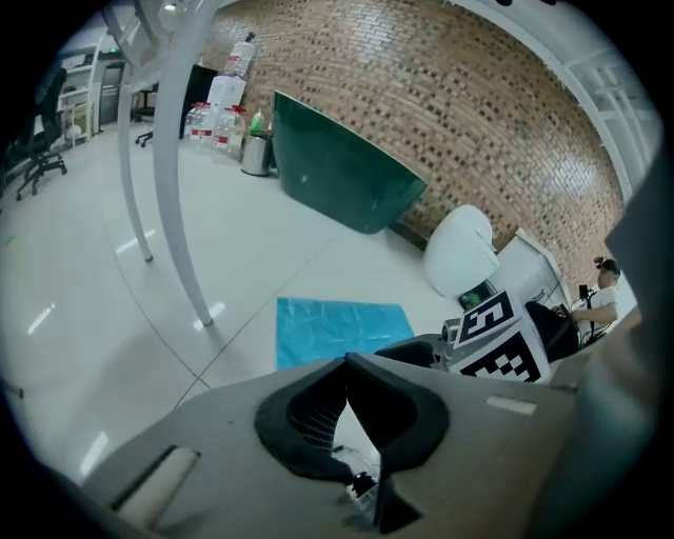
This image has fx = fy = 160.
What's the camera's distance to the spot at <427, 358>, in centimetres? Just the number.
17.5

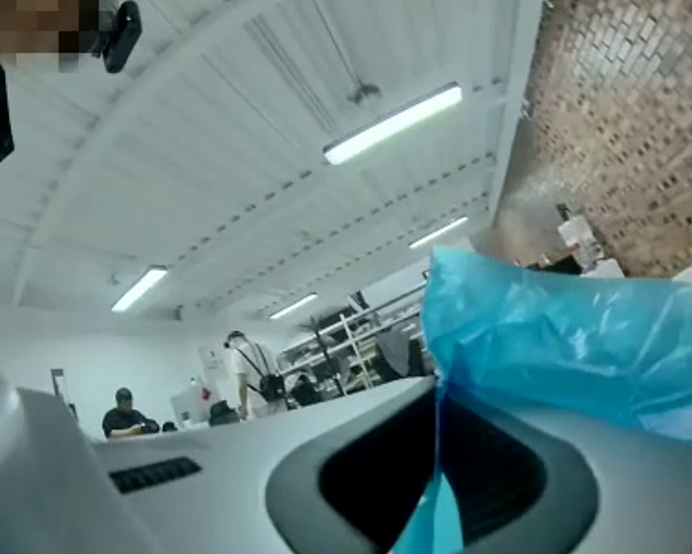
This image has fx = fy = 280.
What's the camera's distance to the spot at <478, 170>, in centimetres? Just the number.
343.3

